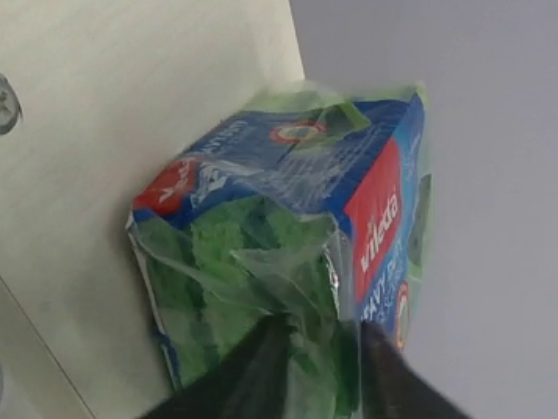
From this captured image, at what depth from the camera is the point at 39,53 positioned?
5.23 inches

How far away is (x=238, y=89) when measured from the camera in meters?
0.22

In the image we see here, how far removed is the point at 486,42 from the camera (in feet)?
1.25

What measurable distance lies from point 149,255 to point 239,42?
0.10 meters

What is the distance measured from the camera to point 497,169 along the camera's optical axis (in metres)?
0.43

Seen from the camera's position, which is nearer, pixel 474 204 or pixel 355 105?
pixel 355 105

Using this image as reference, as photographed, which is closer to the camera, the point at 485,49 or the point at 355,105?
the point at 355,105

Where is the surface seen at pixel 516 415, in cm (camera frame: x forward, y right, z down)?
(56.2, 23.0, 20.0)

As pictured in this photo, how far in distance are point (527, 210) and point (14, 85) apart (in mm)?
394

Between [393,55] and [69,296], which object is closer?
[69,296]

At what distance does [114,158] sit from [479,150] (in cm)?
32.4

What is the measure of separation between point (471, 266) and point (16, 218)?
16.12 inches

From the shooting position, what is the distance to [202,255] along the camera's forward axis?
0.14m

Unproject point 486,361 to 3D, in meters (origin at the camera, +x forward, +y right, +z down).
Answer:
(0.533, 0.189, 0.139)

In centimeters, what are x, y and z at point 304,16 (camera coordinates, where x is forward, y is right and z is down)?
(39.1, 1.7, -12.2)

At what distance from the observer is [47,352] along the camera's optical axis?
0.437 feet

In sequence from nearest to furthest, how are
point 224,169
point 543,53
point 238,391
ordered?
1. point 238,391
2. point 224,169
3. point 543,53

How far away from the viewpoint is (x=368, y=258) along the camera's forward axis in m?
0.15

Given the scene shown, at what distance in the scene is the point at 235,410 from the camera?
0.09 m

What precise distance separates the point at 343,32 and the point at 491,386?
1.175 feet

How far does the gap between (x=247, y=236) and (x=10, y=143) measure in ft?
0.17

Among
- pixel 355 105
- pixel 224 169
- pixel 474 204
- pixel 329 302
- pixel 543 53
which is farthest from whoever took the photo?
pixel 474 204

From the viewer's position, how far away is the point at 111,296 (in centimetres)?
15.2
